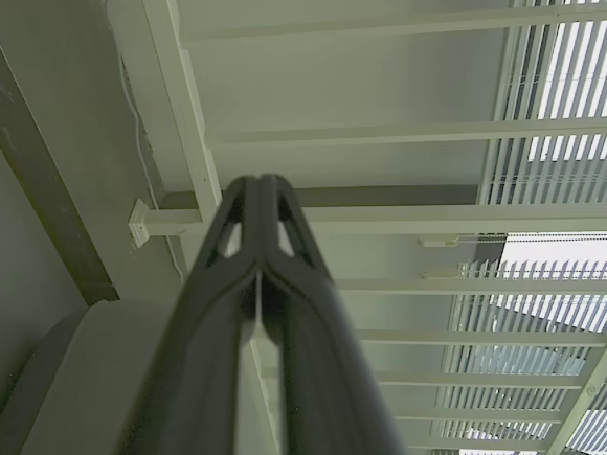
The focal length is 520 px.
I'd like to know which is nearer the camera: pixel [144, 190] or pixel [430, 26].
Answer: pixel [430, 26]
I'd like to know which is nearer the camera: pixel [334, 46] or pixel [421, 416].
Answer: pixel [334, 46]
I'd like to know which is nearer the camera: pixel [80, 343] or pixel [443, 53].
Answer: pixel [80, 343]
how far away is pixel [558, 319] from the camera in this shot
Answer: ~1.277 m
